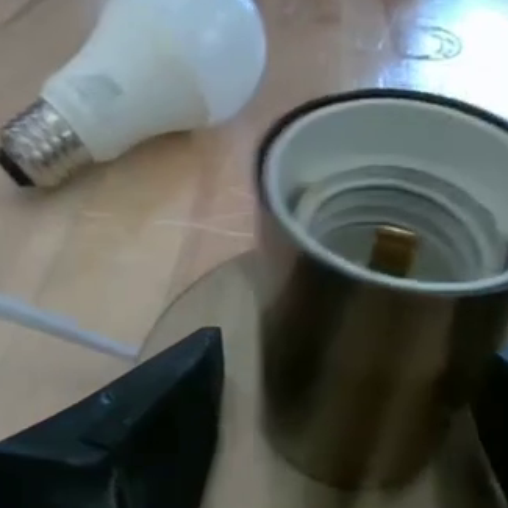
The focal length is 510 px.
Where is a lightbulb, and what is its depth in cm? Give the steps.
Pixel: (161, 74)
Edges: (33, 103), (259, 17)
Span in pixels = sqrt((259 - 33)^2 + (103 - 17)^2) = 242 px
Actual span: about 8.8 cm
Depth = focal length * actual span / span in pixels = 510 * 8.8 / 242 = 18.5 cm
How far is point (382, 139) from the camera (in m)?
0.079
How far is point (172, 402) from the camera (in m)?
0.075
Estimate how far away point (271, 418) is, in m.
0.102
